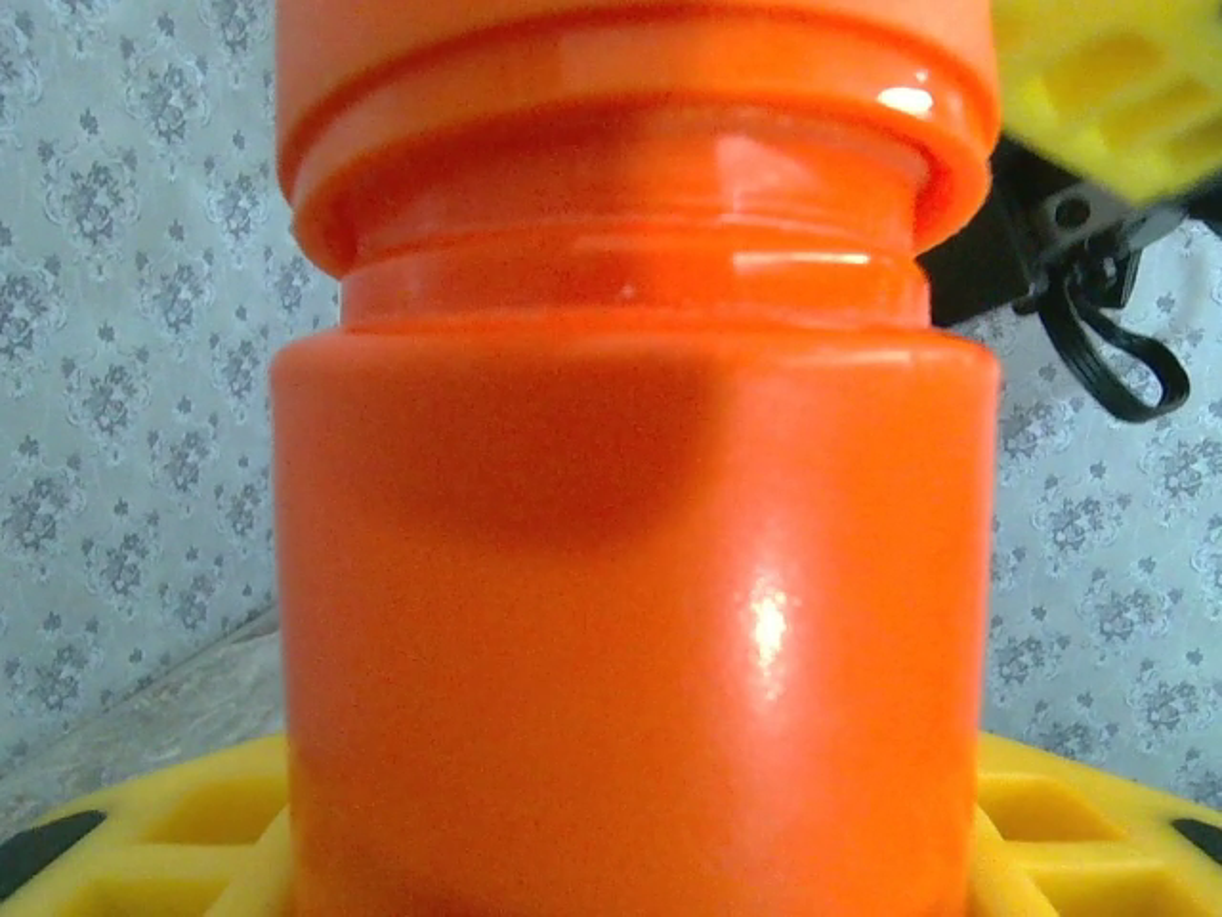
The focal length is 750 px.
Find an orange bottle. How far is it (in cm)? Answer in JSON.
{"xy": [634, 440], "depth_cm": 4.4}
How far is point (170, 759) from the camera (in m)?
0.52
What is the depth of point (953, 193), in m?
0.06
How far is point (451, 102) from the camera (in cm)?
4.6
